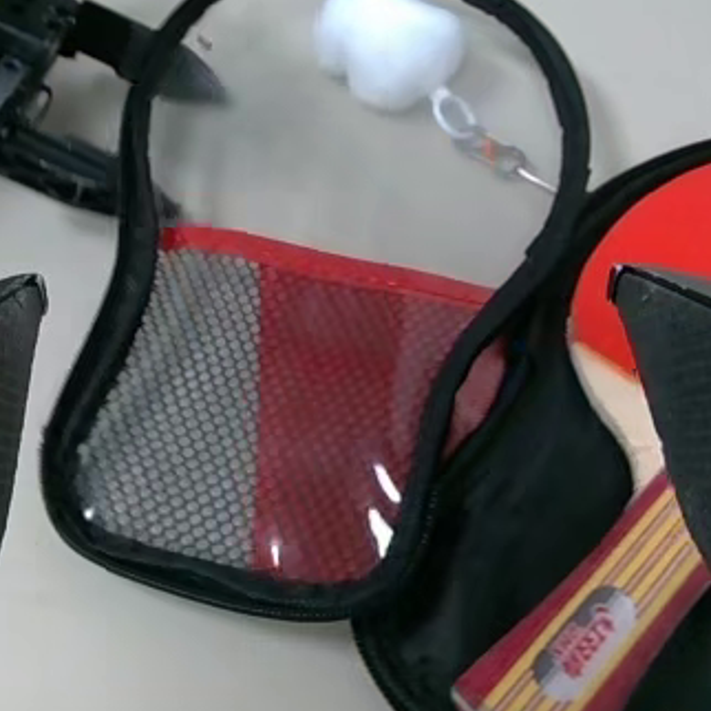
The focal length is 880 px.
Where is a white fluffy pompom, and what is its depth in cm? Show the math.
Pixel: (396, 49)
Edge pixels: (328, 2), (445, 84)
Size in pixels = √((445 − 328)² + (84 − 2)²) = 143 px
Real size ≈ 6.6 cm
Distance from the camera = focal length × real size ÷ size in pixels = 880 × 6.6 ÷ 143 = 40.6 cm
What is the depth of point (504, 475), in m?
0.260
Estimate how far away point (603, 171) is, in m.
0.349
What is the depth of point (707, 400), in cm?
8.4
